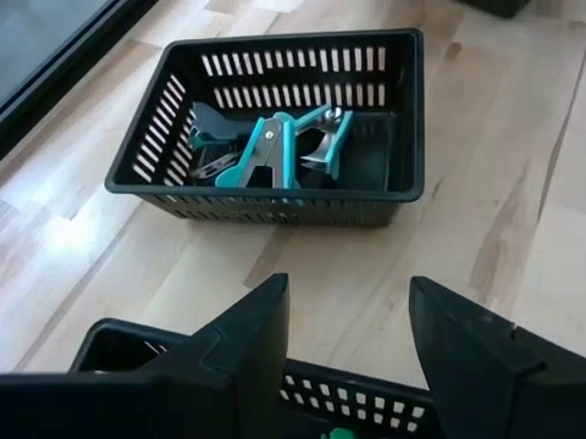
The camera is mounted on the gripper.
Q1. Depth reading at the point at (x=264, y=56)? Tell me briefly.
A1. About 247 mm.

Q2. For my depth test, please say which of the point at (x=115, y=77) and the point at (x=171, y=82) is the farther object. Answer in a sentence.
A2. The point at (x=115, y=77) is the more distant one.

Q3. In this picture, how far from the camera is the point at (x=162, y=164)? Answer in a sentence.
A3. The depth is 238 mm.

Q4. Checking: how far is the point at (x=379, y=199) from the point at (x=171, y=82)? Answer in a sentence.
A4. The distance is about 157 mm.

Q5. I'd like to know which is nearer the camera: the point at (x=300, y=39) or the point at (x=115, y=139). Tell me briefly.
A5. Closer: the point at (x=300, y=39)

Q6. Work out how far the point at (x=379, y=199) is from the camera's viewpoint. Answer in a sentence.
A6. It's about 172 mm away.

